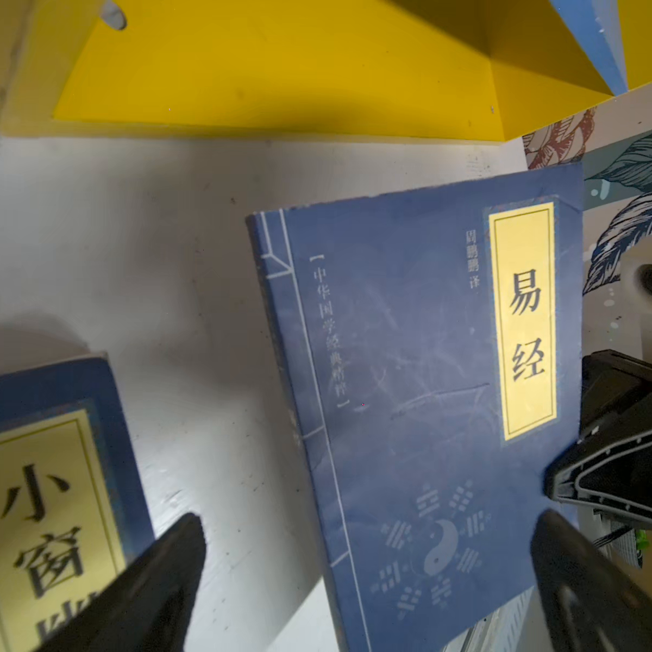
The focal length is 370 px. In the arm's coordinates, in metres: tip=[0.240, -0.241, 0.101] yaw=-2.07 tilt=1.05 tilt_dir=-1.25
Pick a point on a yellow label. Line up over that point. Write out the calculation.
Yellow label: at (23, 481)
Going straight down, the gripper lands at: (194, 485)
Gap right in the picture ≈ -0.056 m
Gap up in the picture ≈ 0.011 m
Picture right, in the arm's axes = (cos(yaw), sin(yaw)) = (cos(-2.07), sin(-2.07)) = (-0.479, -0.878)
Picture up, in the arm's axes = (-sin(yaw), cos(yaw)) = (0.878, -0.479)
Move = gap right * picture right + gap up * picture up = -0.056 * (-0.479, -0.878) + 0.011 * (0.878, -0.479) = (0.036, 0.044) m
Target = tip + move = (0.240, -0.241) + (0.036, 0.044) = (0.276, -0.197) m
Distance to move = sqrt(0.036^2 + 0.044^2) = 0.057 m
Lined up before moving (within 0.02 m)? 0.057 >= 0.02, so no
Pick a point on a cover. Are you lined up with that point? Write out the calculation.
Cover: at (421, 288)
Going straight down, the gripper lands at: (194, 485)
Gap right in the picture ≈ 0.028 m
Gap up in the picture ≈ 0.066 m
Picture right, in the arm's axes = (cos(yaw), sin(yaw)) = (cos(-2.07), sin(-2.07)) = (-0.479, -0.878)
Picture up, in the arm's axes = (-sin(yaw), cos(yaw)) = (0.878, -0.479)
Move = gap right * picture right + gap up * picture up = 0.028 * (-0.479, -0.878) + 0.066 * (0.878, -0.479) = (0.045, -0.056) m
Target = tip + move = (0.240, -0.241) + (0.045, -0.056) = (0.285, -0.297) m
Distance to move = sqrt(0.045^2 + (-0.056)^2) = 0.072 m
Lined up (within 0.02 m)? 0.072 >= 0.02, so no
